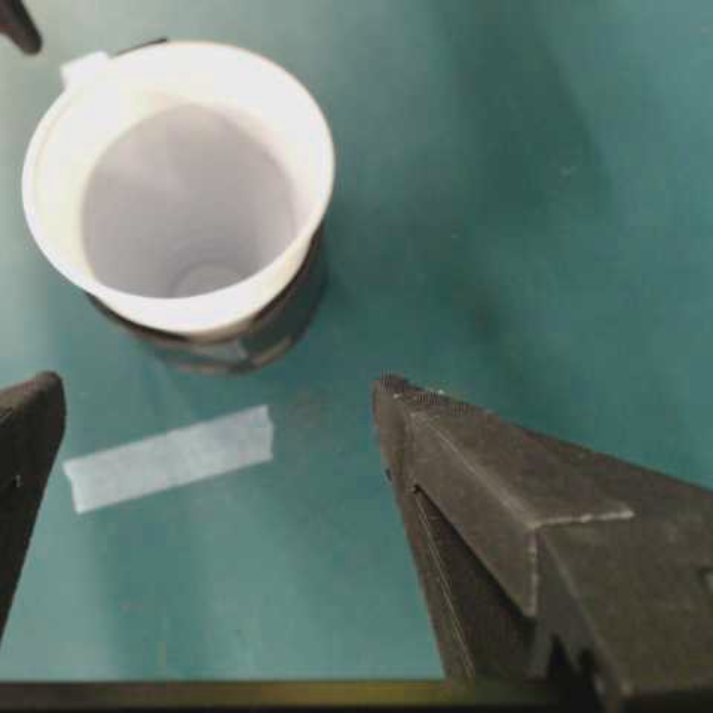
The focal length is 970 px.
1. Is the white cup at <180, 167> more than 5 inches in width?
No.
2. Depth estimate for the white cup at <180, 167>, please.
11.3 inches.
